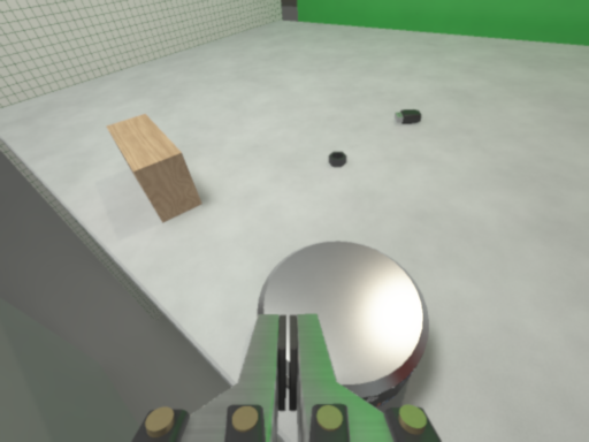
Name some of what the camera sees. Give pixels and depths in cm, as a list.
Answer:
- can (354, 313): 13.7 cm
- nut (335, 157): 29.2 cm
- block (157, 166): 21.6 cm
- plug (407, 116): 32.8 cm

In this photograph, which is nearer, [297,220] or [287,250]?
[287,250]

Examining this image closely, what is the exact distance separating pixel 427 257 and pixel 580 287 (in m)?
0.087

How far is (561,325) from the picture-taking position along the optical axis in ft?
0.526

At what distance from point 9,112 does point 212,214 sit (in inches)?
18.70

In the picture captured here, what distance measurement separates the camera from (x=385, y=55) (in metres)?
0.525

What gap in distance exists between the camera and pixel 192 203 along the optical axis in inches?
9.96

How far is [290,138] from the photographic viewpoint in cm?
33.3

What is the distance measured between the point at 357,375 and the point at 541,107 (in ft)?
1.319

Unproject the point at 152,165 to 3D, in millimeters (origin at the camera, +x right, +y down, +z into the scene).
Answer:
(-106, -42, 214)

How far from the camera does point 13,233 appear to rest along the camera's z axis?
1.320m

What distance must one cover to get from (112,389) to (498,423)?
948mm

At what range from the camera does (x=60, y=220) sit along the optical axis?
1359mm

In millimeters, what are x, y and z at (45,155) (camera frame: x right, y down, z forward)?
(-302, -79, 348)

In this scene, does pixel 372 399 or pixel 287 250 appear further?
pixel 287 250

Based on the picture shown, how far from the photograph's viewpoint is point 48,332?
697 mm

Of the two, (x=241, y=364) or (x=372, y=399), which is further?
(x=241, y=364)

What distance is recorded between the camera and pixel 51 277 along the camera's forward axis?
3.655 feet
